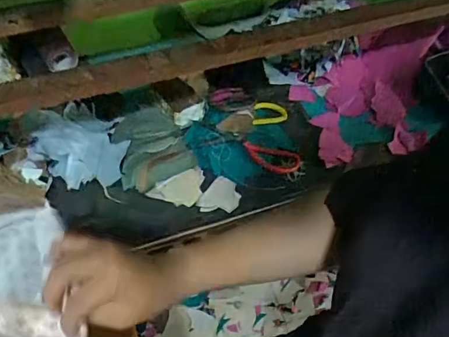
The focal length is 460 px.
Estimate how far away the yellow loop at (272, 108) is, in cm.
89.2
